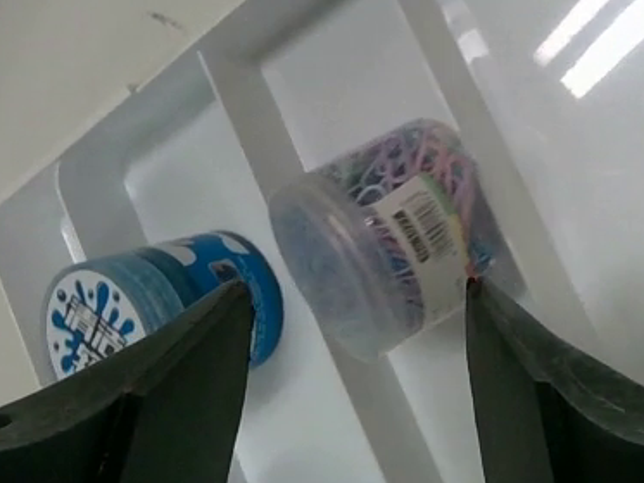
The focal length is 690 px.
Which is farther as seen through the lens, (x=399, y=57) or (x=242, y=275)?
(x=242, y=275)

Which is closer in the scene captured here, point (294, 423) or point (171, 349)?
point (171, 349)

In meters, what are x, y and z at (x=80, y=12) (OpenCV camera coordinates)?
(-0.122, -0.116, 0.350)

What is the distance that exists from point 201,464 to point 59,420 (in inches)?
1.51

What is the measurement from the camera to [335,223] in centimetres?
18.3

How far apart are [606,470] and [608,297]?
17.0cm

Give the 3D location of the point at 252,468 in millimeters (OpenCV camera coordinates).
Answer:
(-31, 103, 319)

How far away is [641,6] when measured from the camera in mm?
191

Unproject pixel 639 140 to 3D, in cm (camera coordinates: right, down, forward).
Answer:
(9.6, -3.0, 19.7)

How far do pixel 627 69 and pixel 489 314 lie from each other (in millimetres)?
119

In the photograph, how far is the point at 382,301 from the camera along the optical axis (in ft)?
0.607

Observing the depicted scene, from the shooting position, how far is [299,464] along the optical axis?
0.993 ft

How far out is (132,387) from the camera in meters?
0.091

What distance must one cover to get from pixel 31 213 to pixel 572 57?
0.263 meters

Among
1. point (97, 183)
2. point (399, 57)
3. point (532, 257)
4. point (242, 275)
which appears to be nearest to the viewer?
point (532, 257)

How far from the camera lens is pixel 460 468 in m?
0.255

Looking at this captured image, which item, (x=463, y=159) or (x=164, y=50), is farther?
(x=164, y=50)

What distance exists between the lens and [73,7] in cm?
35.2

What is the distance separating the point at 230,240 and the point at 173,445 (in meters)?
0.196

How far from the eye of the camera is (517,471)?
0.311ft

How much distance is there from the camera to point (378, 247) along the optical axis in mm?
182

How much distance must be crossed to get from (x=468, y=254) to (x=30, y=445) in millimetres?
143

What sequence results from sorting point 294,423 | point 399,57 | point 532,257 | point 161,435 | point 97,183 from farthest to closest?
point 97,183
point 294,423
point 399,57
point 532,257
point 161,435
